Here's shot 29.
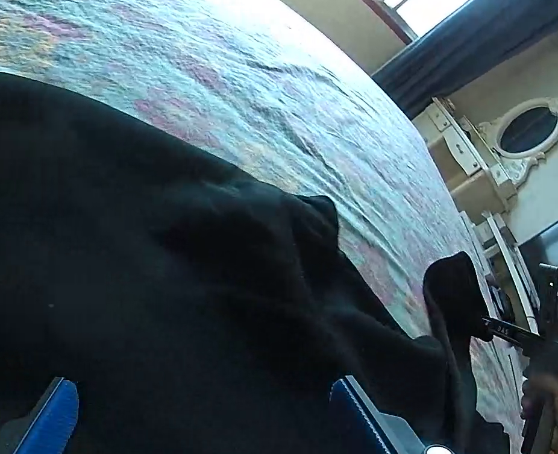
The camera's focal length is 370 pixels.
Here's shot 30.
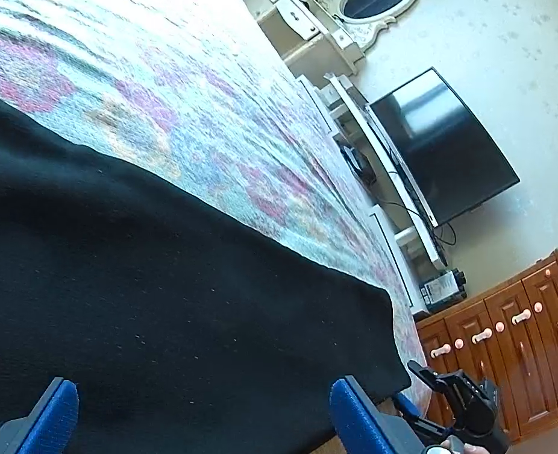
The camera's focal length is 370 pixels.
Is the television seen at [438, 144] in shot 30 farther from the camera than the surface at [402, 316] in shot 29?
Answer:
Yes
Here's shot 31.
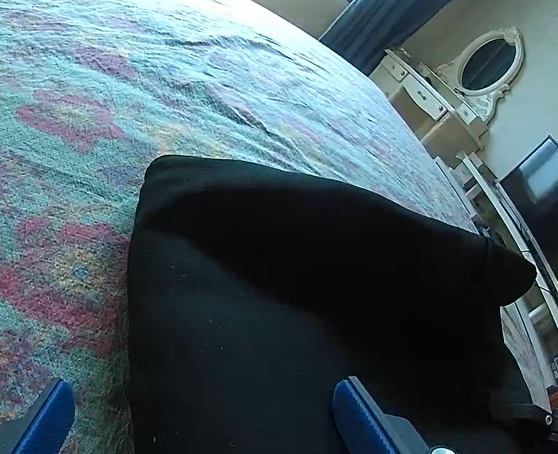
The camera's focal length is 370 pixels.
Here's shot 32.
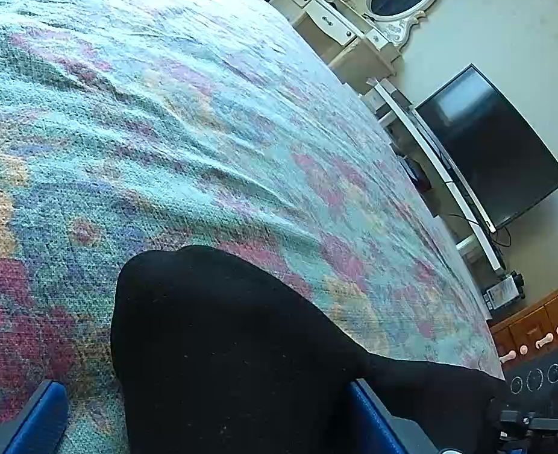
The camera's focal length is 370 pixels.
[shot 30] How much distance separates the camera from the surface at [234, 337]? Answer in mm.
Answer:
Approx. 210 millimetres
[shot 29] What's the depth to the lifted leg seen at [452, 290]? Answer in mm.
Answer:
Approx. 489 millimetres
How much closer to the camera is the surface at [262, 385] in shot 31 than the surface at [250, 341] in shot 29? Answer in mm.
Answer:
76 millimetres
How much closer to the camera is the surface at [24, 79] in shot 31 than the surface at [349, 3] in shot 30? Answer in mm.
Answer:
2446 millimetres
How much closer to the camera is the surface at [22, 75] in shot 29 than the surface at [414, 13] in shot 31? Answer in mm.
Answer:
2516 millimetres
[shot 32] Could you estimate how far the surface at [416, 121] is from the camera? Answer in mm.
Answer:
Approx. 2048 millimetres
